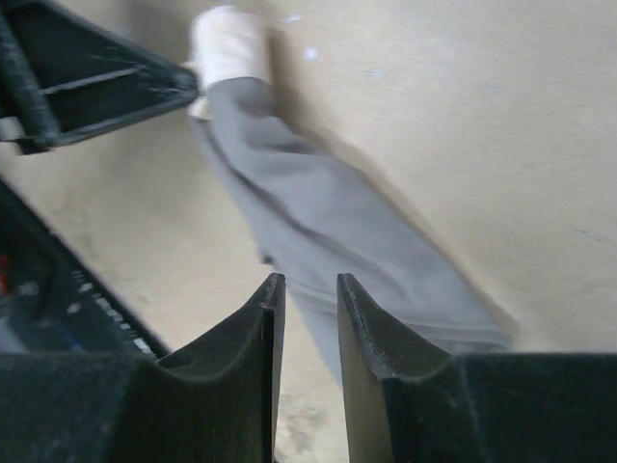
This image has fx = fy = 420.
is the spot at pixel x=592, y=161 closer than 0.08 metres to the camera No
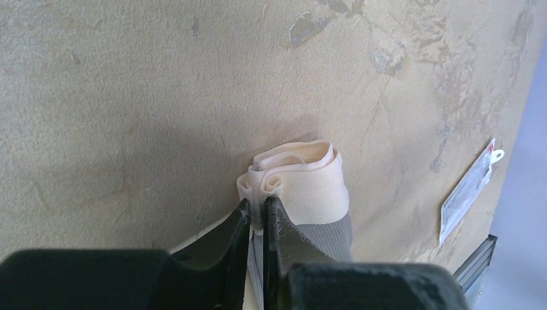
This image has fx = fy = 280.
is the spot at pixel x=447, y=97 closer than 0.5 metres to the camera Yes
